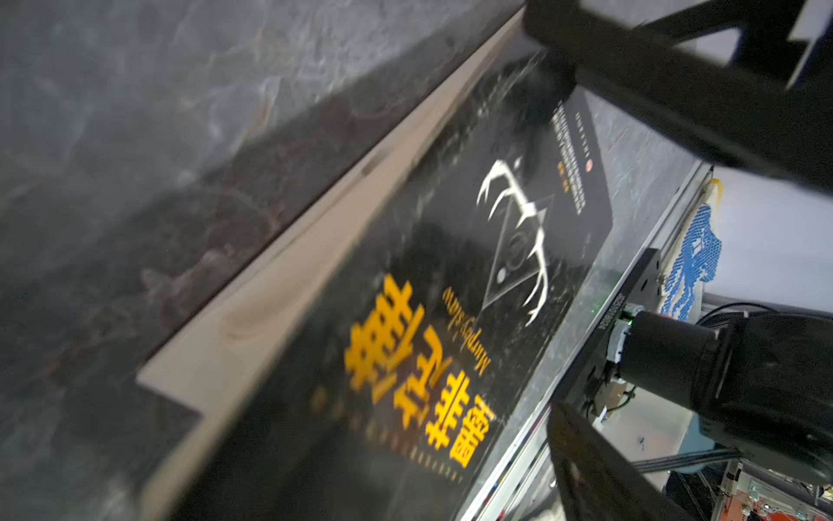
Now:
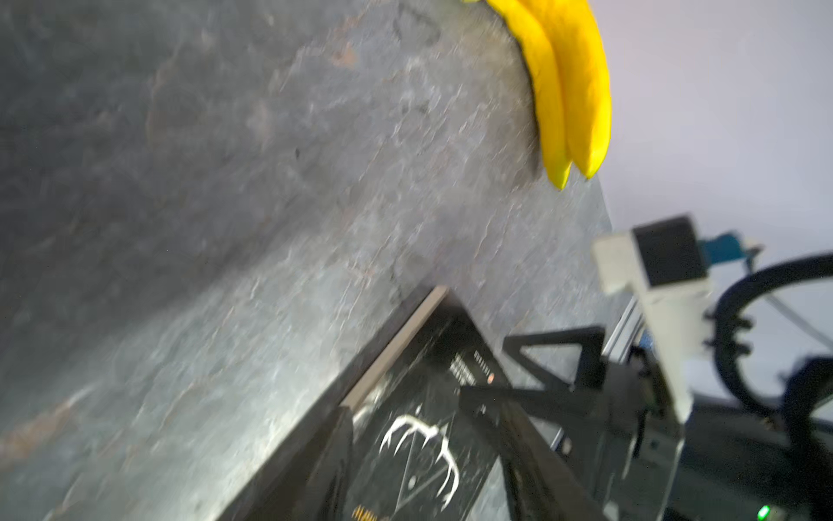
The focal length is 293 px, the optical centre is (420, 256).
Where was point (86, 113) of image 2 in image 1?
out of view
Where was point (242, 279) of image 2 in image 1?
out of view
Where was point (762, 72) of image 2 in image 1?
out of view
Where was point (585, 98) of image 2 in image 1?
out of view
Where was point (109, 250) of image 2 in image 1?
out of view
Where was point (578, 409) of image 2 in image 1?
moved
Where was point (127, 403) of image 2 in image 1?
out of view
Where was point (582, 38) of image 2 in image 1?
out of view
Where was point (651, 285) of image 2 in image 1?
moved
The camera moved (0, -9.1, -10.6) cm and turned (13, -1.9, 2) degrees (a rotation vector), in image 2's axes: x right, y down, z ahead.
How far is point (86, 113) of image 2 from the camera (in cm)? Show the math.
In image 1: out of view, so can't triangulate
Estimated depth ≈ 13.1 cm
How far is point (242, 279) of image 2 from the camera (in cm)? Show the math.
In image 1: out of view, so can't triangulate
Estimated depth ≈ 16.3 cm
